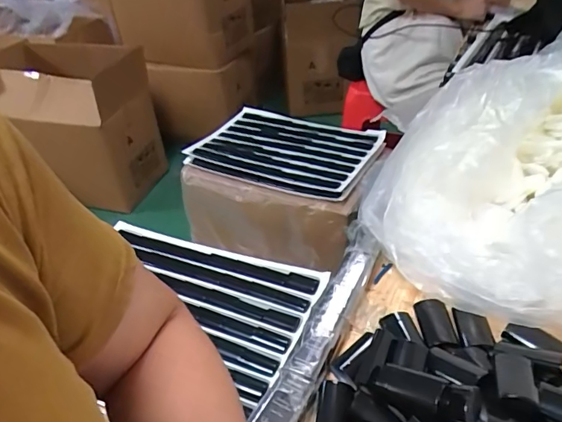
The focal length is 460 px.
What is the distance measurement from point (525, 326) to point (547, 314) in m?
0.035

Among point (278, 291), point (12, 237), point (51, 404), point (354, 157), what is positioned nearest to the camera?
point (51, 404)

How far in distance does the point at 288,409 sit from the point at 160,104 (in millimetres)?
2328

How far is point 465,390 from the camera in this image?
38.3 cm

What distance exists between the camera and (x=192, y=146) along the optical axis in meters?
1.402

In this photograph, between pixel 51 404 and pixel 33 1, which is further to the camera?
pixel 33 1

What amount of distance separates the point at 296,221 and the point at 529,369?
0.844 m

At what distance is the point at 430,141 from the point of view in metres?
0.629

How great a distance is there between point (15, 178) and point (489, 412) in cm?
38.2

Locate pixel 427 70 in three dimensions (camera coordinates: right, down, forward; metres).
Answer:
(0.424, -0.405, 1.340)

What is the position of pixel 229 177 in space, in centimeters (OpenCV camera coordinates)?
(-14.8, -9.6, 133.1)

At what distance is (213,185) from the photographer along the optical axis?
1.336 metres

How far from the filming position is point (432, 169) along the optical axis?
567 millimetres

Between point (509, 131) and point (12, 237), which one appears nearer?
point (12, 237)

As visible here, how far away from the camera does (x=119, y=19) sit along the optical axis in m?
2.220

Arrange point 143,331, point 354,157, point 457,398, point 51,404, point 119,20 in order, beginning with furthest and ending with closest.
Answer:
point 119,20
point 354,157
point 457,398
point 143,331
point 51,404

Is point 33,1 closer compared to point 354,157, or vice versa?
point 354,157

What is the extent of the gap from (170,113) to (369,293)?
212.6 cm

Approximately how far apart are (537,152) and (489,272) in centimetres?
30.4

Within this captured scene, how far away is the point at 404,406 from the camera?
0.396 m

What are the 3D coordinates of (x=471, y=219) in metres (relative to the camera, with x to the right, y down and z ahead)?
(0.228, 0.010, 0.555)

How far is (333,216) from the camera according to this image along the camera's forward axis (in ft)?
3.856

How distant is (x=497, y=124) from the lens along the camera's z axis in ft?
1.879
